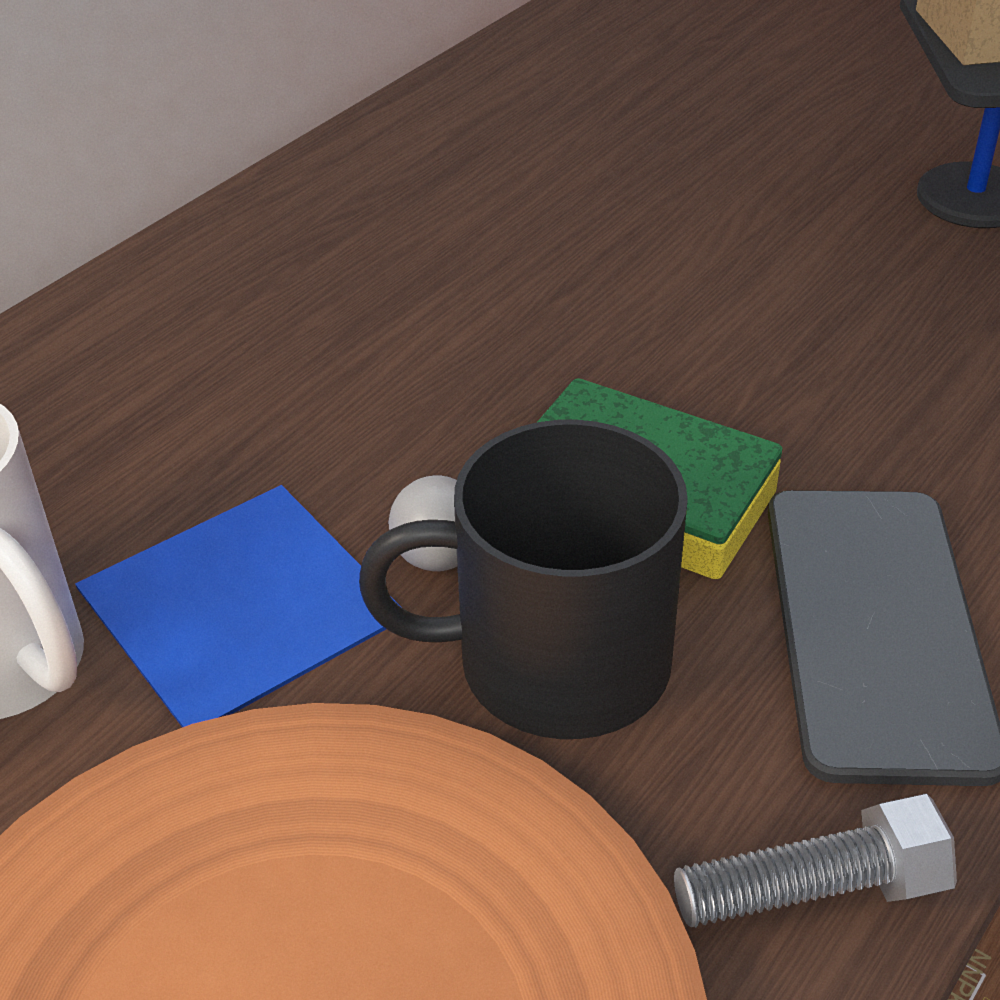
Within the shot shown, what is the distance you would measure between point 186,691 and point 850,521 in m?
0.284

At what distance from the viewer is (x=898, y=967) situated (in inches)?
18.51

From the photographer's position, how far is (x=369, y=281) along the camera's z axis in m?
0.770

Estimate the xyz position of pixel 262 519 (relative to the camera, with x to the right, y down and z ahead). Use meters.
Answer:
(-0.104, 0.009, 0.630)

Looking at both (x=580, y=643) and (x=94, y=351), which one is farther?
(x=94, y=351)

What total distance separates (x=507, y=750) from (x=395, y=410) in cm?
22.6

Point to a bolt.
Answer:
(831,865)

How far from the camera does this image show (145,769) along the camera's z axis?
51.2 centimetres

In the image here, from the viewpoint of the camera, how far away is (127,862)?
49.3 centimetres

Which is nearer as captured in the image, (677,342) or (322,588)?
(322,588)

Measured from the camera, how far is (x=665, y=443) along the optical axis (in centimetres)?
62.5

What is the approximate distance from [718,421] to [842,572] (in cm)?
11.5

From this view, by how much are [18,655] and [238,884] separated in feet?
0.409

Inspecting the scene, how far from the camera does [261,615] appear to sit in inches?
23.14

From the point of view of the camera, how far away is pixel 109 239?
966 mm

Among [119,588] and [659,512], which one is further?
[119,588]

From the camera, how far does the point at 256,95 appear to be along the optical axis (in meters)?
1.025

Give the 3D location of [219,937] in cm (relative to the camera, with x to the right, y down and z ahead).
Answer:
(-9.3, 14.5, 47.8)
